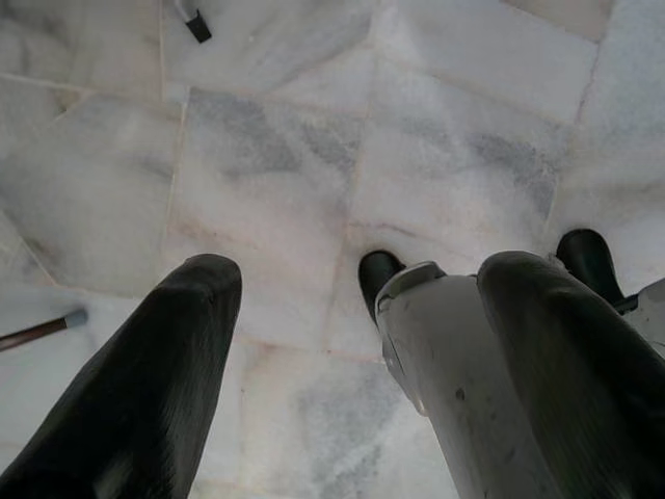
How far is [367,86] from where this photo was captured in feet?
1.96

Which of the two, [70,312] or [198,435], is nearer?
[198,435]

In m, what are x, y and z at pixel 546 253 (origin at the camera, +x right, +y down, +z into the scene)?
(0.303, 0.004, 0.610)

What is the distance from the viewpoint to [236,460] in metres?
0.67

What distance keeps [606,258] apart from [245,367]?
544 mm

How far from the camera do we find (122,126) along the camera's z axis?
62.5 cm

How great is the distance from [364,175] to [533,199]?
0.803 feet

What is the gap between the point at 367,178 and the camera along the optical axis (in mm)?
611

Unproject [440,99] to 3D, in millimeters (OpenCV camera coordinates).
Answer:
(146, -214, 595)

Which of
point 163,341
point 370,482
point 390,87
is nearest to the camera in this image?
point 163,341

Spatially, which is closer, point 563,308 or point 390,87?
point 563,308

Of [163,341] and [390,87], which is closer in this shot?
[163,341]

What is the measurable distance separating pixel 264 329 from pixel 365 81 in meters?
0.39

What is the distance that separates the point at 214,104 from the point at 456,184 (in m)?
0.37

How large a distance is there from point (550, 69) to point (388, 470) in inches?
25.03

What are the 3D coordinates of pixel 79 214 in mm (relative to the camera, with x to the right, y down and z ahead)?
(-394, -55, 643)

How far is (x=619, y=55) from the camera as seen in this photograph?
0.58m

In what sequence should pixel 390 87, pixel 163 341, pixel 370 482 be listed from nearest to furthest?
pixel 163 341, pixel 390 87, pixel 370 482

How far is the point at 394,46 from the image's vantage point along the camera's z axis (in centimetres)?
59.1

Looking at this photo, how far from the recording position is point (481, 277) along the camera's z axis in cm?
10.5

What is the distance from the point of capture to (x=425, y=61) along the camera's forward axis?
0.59 meters

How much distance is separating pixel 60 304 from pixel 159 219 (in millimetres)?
212

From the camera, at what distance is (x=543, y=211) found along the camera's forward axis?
1.981 feet
